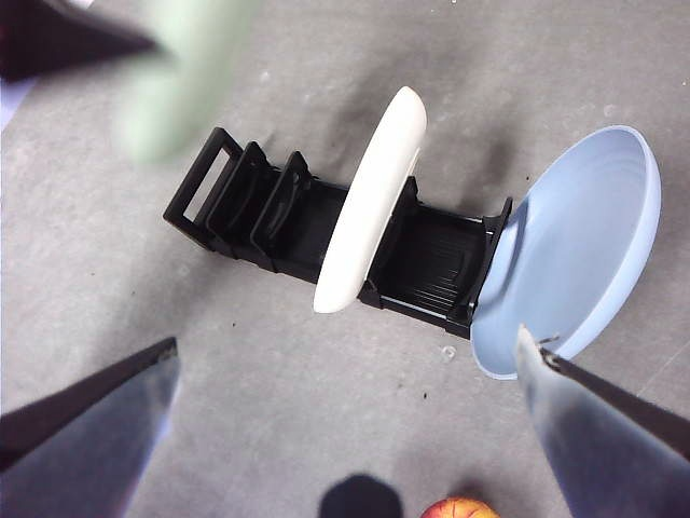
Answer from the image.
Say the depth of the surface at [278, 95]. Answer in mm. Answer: 634 mm
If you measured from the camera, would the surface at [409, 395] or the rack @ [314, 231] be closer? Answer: the surface at [409, 395]
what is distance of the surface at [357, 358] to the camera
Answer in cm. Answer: 46.6 cm
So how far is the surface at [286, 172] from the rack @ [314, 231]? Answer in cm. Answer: 7.7 cm
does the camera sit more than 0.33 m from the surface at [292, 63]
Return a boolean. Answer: true
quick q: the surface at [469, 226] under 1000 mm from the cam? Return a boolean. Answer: true
